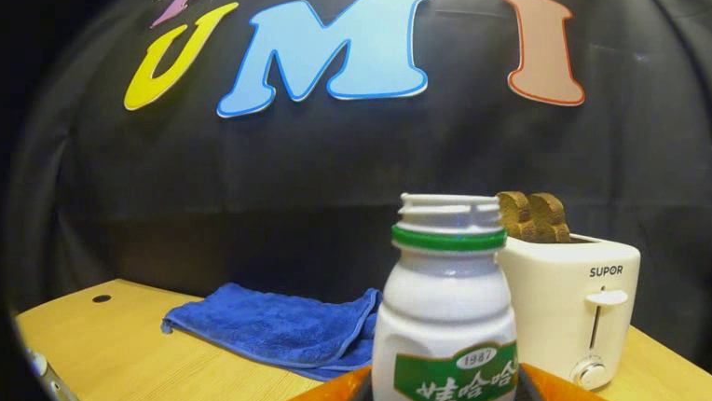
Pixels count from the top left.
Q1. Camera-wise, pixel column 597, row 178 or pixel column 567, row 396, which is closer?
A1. pixel column 567, row 396

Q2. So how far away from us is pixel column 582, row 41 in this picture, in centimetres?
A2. approx. 36.8 centimeters

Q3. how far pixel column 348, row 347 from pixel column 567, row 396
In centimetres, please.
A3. approx. 26.9 centimeters

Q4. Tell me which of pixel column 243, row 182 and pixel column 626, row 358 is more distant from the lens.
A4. pixel column 243, row 182

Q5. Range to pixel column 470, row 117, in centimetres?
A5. approx. 39.4 centimeters

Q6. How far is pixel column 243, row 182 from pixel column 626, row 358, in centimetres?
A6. approx. 60.6 centimeters

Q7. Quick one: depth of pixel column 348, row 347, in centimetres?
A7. approx. 30.2 centimeters

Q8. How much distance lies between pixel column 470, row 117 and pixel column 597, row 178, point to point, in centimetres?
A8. approx. 23.8 centimeters

